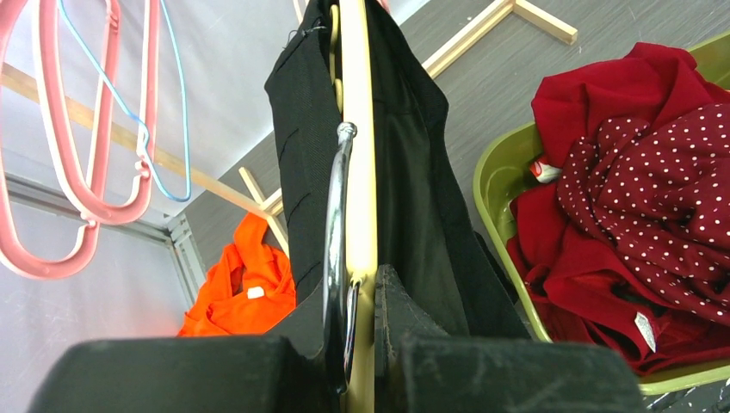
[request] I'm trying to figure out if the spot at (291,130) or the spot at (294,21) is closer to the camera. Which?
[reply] The spot at (291,130).
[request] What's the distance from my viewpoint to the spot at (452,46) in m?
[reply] About 0.662 metres.
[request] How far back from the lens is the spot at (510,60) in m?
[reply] About 0.643 metres.
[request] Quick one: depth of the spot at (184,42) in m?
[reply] About 0.602 metres.
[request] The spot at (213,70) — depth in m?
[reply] About 0.658 metres.
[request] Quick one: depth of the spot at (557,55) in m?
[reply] About 0.612 metres.
